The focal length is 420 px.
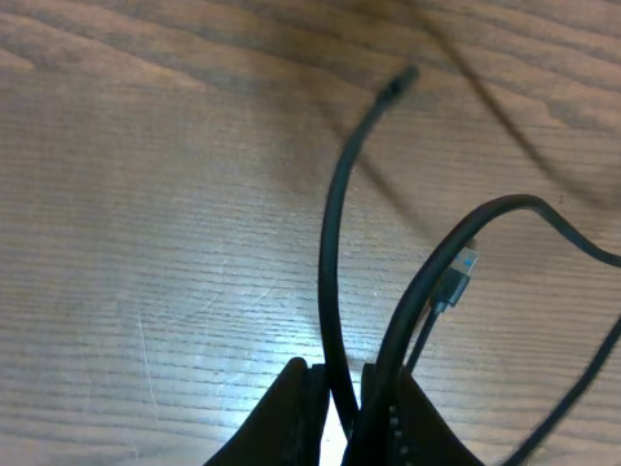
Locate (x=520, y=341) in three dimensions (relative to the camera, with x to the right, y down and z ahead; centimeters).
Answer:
(11.5, 5.9, 21.9)

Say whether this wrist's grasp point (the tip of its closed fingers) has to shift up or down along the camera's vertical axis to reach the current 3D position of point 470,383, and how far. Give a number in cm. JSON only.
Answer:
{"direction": "down", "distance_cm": 4.9}

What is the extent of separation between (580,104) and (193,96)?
0.19m

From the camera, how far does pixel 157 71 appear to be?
19.6 centimetres

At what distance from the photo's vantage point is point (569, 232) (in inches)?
8.30

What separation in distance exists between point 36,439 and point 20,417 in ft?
0.05

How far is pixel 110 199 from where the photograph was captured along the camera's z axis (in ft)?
0.67

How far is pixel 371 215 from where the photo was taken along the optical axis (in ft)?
0.68

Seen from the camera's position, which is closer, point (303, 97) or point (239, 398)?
point (303, 97)

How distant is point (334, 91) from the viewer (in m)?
0.20

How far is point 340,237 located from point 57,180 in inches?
5.26

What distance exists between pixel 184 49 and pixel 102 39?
0.115ft

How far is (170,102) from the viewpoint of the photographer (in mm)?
198

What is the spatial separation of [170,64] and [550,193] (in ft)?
0.64

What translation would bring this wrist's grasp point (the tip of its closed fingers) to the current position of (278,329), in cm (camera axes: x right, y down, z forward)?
(-2.3, 1.5, 12.0)

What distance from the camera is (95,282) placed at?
0.21 metres

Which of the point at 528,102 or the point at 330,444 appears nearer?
the point at 528,102

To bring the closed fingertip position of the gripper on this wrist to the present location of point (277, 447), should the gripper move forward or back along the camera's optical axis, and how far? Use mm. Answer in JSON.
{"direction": "back", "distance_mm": 35}

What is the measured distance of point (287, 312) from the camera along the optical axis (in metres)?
0.21

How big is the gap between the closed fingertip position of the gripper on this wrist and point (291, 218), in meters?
0.12

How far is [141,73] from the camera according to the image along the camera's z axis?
19.6 cm

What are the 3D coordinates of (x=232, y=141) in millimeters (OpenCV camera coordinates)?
(-36, -43, 201)

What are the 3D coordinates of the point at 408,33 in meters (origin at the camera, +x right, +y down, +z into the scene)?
(0.046, -0.094, 0.195)

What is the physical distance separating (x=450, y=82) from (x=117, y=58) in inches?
6.07

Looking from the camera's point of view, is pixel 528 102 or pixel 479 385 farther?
pixel 479 385
